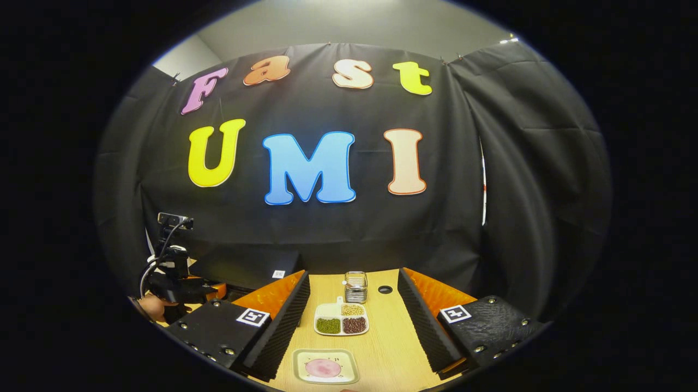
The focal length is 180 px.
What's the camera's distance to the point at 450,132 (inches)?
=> It's about 24.2 inches away.
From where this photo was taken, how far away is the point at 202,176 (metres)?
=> That's 0.534 metres.
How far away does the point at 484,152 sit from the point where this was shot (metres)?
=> The point at 484,152 sits about 0.569 metres away.
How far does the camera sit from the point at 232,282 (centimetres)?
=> It's roughly 31.7 centimetres from the lens.
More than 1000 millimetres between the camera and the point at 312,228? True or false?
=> False
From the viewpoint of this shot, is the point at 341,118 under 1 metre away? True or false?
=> True
